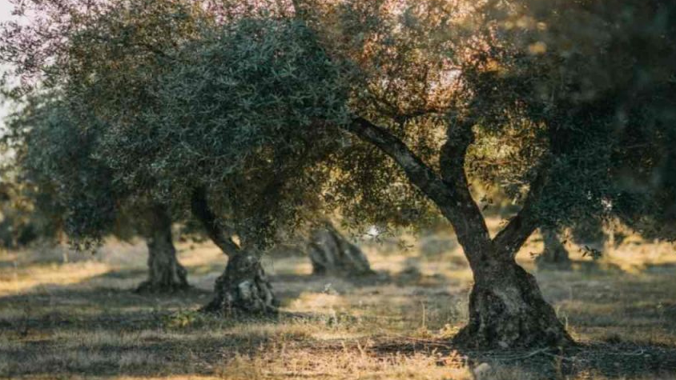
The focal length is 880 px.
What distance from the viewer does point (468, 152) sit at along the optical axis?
21912mm

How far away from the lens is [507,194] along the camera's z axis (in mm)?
19368

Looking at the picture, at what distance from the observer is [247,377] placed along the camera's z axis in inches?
619

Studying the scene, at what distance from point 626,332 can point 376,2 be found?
461 inches

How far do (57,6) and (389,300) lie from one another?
1902 cm

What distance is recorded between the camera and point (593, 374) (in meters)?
16.5

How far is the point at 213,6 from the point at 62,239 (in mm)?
26010

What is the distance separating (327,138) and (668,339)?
10328 mm

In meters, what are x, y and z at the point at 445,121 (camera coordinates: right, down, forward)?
(2.24, -1.44, 18.40)

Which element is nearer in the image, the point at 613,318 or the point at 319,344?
the point at 319,344

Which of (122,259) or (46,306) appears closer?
(46,306)

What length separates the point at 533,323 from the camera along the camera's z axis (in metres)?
19.3

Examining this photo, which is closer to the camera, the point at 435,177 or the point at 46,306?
the point at 435,177

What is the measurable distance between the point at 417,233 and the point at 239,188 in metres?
5.70

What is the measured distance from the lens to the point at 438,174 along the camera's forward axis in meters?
20.9

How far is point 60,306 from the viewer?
1241 inches

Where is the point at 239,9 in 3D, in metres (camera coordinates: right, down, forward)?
(-2.18, -3.98, 19.37)

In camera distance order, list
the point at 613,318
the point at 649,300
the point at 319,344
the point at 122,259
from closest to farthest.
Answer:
the point at 319,344, the point at 613,318, the point at 649,300, the point at 122,259

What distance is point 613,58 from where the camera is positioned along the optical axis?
55.5 ft

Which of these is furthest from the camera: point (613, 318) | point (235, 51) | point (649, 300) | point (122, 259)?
point (122, 259)

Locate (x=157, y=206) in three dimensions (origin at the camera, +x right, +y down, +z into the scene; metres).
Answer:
(-7.02, 0.62, 34.15)

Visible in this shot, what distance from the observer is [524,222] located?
18949 mm

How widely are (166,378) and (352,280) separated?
99.1ft
